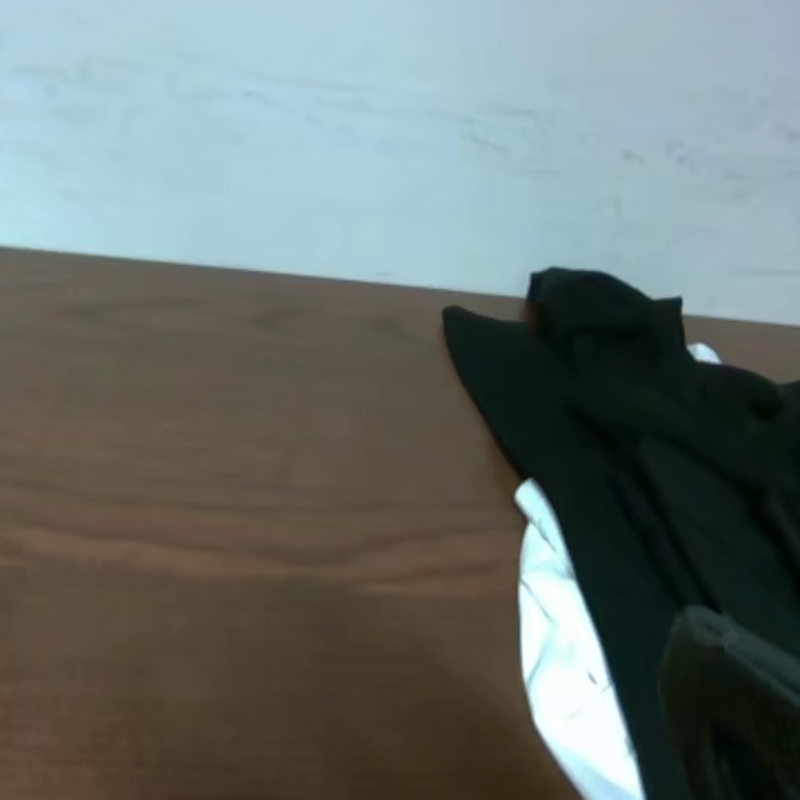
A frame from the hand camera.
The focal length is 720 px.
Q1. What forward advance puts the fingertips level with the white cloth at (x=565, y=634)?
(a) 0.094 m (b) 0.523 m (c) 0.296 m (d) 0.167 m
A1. (d) 0.167 m

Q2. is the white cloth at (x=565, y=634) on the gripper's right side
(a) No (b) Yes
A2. (b) Yes

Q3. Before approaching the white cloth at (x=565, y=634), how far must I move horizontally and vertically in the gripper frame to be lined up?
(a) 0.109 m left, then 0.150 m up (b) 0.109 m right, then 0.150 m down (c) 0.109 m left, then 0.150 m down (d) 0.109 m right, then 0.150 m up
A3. (b) 0.109 m right, then 0.150 m down

